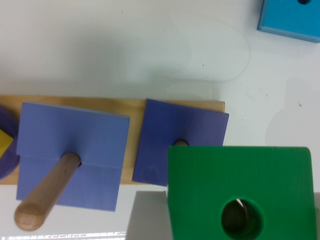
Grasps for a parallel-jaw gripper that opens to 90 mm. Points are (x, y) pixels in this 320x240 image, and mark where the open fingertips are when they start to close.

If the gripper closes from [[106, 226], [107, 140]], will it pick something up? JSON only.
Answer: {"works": false, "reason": "misses"}

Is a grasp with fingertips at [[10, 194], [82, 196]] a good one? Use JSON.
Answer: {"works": true}

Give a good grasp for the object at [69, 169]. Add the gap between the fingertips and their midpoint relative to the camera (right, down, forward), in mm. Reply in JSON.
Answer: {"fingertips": [[13, 199], [82, 195]], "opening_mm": 35, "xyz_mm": [-58, 40, 159]}

